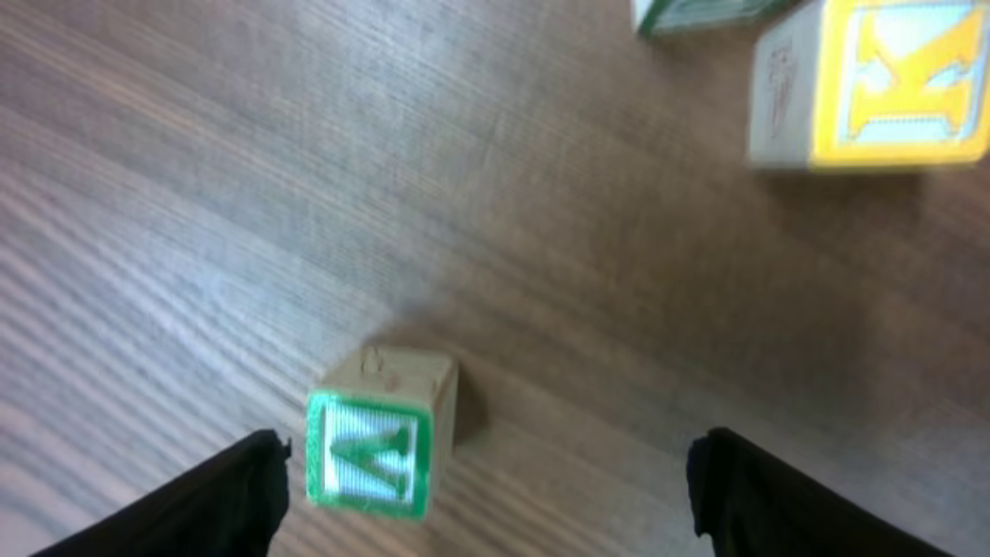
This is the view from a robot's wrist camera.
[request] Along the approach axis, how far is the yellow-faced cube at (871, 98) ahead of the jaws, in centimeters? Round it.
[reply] 2 centimeters
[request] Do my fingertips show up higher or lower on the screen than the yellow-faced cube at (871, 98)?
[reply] lower
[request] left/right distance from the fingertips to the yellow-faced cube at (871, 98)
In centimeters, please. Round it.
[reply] 7 centimeters to the right
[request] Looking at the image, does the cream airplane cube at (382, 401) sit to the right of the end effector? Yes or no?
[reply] no
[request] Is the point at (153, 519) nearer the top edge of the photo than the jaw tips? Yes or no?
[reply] no
